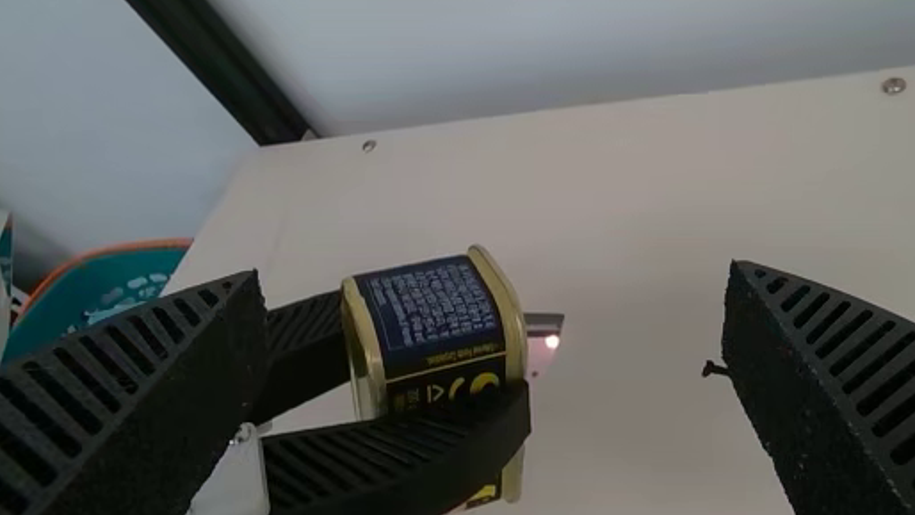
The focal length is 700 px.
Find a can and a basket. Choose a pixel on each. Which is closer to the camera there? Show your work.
Can: at (433, 328), depth: about 21.2 cm
Basket: at (107, 280), depth: about 85.0 cm
Comparison: 21.2 < 85.0
Closer to the camera: can
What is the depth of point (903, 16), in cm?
47.5
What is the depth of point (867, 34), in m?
0.49
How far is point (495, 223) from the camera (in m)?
0.53
